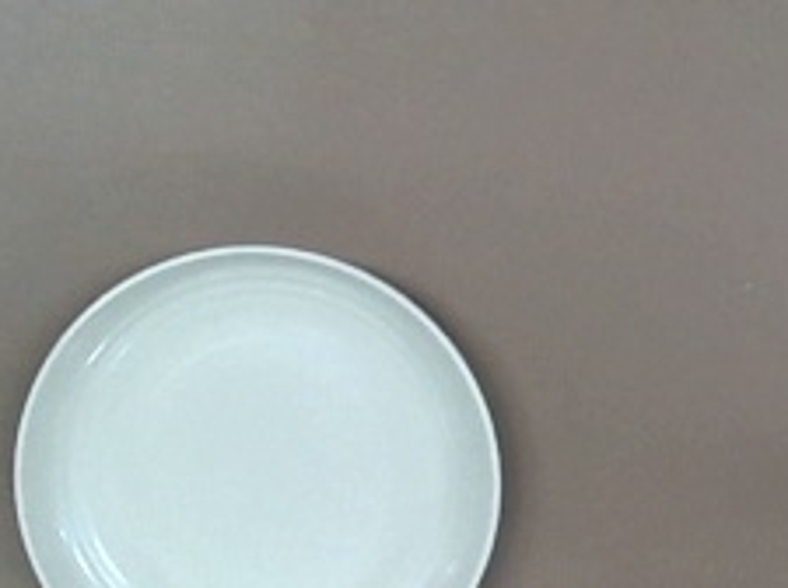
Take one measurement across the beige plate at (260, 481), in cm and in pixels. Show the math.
Actual span: about 20.0 cm
Opposite edges: (15, 481), (502, 481)
Span in pixels = 502 - 15 = 487 px
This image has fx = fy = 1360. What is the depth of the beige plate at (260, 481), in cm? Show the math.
Depth = focal length * actual span / span in pixels = 1360 * 20.0 / 487 = 55.9 cm
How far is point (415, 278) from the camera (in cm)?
56.7
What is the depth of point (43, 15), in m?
0.549
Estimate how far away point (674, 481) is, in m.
0.581
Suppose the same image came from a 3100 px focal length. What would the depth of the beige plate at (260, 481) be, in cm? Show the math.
Depth = focal length * actual span / span in pixels = 3100 * 20.0 / 487 = 127.3 cm
